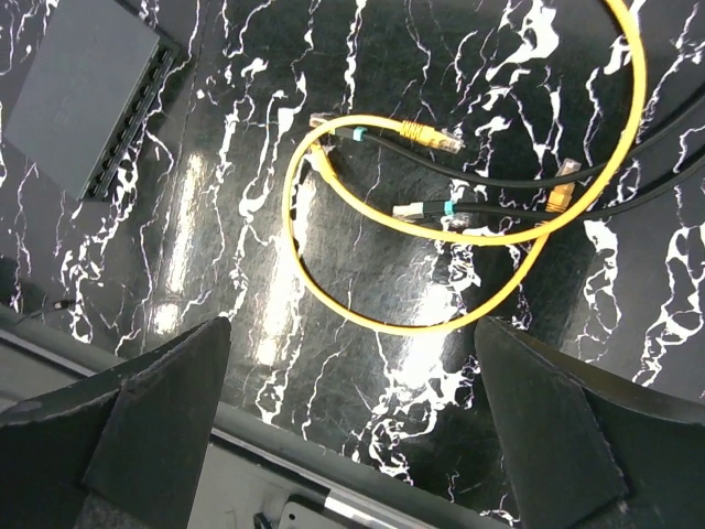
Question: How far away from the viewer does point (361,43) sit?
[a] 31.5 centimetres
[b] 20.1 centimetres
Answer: a

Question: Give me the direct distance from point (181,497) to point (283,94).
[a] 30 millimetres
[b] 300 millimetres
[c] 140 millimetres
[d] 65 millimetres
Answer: b

